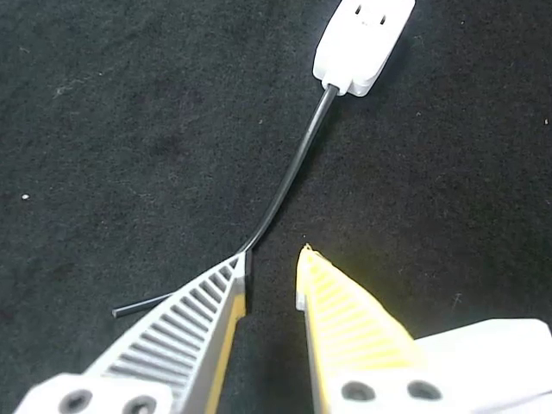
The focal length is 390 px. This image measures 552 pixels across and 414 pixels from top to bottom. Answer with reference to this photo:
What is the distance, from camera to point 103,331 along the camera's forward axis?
0.485ft

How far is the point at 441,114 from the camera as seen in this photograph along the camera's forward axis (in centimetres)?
18.0

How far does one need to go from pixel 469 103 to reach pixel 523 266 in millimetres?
76

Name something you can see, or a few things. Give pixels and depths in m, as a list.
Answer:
- outlet socket (363,39): 0.171 m

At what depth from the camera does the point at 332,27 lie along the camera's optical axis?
17.3 cm

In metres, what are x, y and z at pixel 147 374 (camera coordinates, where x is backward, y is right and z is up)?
(-0.081, -0.024, -0.035)

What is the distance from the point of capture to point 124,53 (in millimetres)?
183

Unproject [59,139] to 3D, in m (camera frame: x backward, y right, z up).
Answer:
(-0.169, -0.089, 0.027)

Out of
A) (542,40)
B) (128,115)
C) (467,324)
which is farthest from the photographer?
(542,40)

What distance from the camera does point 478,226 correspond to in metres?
0.165

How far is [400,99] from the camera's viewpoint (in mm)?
182

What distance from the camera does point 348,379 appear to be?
0.246ft

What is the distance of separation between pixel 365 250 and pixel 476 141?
0.073 m

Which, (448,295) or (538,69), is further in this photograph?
(538,69)

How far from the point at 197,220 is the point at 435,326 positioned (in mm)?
103

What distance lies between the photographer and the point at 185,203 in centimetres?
16.3

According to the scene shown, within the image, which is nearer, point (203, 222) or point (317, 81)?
point (203, 222)
